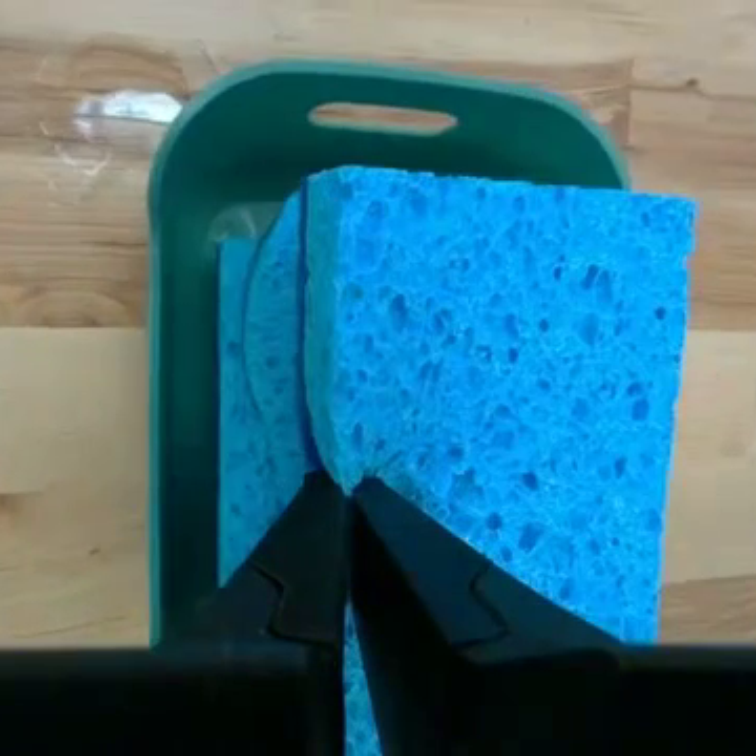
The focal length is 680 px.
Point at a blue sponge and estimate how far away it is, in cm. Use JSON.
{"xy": [496, 290], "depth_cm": 10.3}
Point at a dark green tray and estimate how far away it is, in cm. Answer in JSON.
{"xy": [244, 148], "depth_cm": 15.9}
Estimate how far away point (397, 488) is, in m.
0.103
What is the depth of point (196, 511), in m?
0.176
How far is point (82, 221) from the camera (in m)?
0.178
